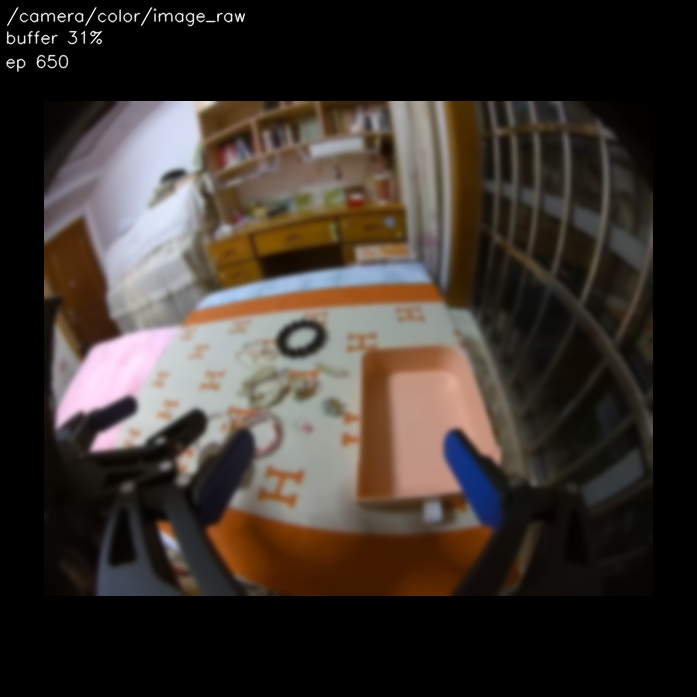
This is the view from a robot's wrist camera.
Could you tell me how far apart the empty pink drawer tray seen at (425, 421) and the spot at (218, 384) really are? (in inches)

12.6

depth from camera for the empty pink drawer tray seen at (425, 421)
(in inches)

9.9

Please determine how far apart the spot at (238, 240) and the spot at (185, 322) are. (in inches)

32.4

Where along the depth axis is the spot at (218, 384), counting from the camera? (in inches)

13.5

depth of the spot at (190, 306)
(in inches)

51.3

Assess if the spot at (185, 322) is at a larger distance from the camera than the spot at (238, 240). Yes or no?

No.

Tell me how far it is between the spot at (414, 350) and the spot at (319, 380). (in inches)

5.3

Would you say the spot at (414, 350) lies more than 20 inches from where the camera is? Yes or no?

No.

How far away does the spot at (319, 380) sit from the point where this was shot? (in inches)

12.7

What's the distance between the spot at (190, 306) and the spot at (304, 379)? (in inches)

58.5

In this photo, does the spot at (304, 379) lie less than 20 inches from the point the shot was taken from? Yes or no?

Yes.

